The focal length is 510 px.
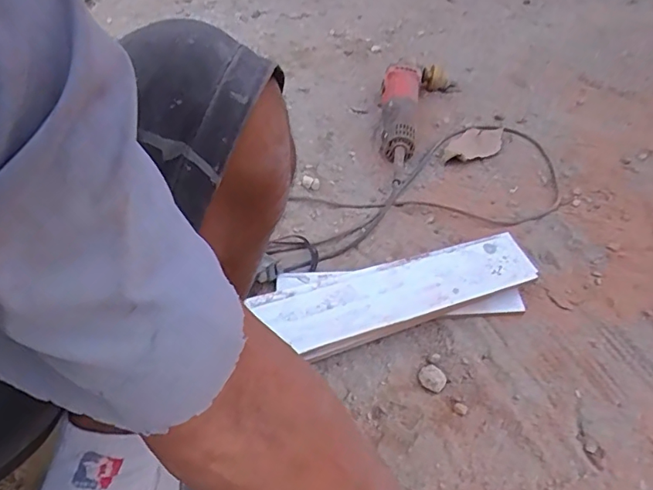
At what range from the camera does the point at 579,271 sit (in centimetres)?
70.5

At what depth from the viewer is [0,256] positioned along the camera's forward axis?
16.7cm

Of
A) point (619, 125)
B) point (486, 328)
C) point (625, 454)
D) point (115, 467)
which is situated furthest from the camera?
point (619, 125)

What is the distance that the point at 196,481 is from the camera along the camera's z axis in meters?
0.252

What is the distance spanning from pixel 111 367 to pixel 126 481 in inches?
9.60

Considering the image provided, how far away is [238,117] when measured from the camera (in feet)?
0.848

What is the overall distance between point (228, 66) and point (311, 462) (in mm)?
206

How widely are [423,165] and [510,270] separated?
11.91 inches

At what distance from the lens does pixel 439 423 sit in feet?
1.806

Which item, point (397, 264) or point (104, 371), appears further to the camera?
point (397, 264)

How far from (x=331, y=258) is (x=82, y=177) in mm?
536

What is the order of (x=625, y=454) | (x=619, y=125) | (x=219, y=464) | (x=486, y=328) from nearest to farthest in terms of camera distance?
(x=219, y=464) < (x=625, y=454) < (x=486, y=328) < (x=619, y=125)

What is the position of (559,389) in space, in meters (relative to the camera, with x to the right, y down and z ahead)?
(0.263, 0.164, 0.572)

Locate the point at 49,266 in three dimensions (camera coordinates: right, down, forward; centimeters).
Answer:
(-9.6, 0.7, 17.5)

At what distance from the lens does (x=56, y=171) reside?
17.0 cm

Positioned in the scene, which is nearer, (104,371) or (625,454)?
(104,371)

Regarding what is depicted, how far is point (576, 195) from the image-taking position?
2.583 ft

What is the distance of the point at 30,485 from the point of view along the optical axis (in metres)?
0.493

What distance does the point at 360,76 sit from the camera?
1.065m

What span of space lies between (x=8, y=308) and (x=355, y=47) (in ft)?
3.661

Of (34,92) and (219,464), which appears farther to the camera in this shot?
(219,464)

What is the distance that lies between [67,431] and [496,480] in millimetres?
396

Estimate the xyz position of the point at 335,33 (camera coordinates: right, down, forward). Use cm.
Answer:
(2.1, -51.1, 122.5)
